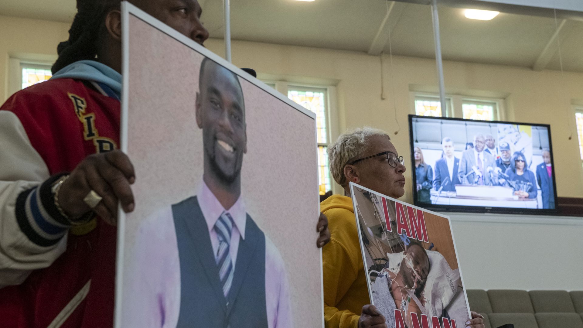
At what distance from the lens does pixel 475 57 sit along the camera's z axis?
9.23 meters

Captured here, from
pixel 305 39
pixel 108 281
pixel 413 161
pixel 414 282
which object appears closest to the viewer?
pixel 108 281

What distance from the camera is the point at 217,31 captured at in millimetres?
7945

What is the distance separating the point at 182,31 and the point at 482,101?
8986mm

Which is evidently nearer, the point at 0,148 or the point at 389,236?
the point at 0,148

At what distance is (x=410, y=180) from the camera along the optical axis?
27.8ft

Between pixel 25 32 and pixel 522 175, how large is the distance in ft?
20.9

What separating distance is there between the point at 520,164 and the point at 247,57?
3.82 metres

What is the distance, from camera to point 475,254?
5.23 meters

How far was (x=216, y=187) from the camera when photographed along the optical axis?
41.4 inches

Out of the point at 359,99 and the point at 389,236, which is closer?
the point at 389,236

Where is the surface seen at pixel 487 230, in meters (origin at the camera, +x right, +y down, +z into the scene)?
(1.73, 0.59, 5.40)

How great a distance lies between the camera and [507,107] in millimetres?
9500

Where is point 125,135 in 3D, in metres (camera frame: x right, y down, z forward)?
(-0.24, -0.04, 0.87)

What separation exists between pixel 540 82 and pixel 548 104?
373 mm

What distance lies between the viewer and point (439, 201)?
7.11 metres

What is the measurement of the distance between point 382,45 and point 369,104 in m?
0.86

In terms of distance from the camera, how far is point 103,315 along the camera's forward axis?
940mm

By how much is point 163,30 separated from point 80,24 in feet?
1.60

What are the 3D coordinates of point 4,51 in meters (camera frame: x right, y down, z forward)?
(-3.48, -1.37, 7.45)

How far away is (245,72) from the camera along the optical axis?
3.89 ft

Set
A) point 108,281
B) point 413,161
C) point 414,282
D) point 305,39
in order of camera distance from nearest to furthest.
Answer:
1. point 108,281
2. point 414,282
3. point 413,161
4. point 305,39

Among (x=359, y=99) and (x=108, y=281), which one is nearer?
(x=108, y=281)
